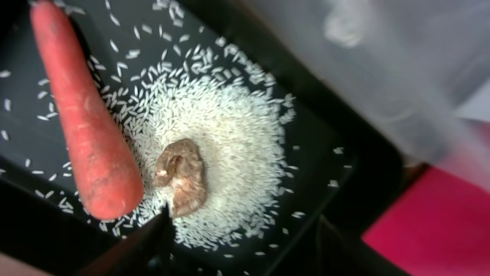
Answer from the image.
Gripper pointing at the carrot at x=108, y=179 with under 5 centimetres of offset from its axis? no
how far ahead of the gripper tips is the carrot at x=108, y=179 along its axis
Use cm. Moving straight along its axis, the tool tip reaches the level of the carrot at x=108, y=179 after 4.4 centimetres.
From the tips of the fingers, how far forward along the approach axis is the black tray at x=327, y=129 (cm)? Counting only the direction the gripper points, the black tray at x=327, y=129 is ahead of the jaw tips by 10.4 centimetres.
left shift needed to align gripper with the black tray at x=327, y=129? no
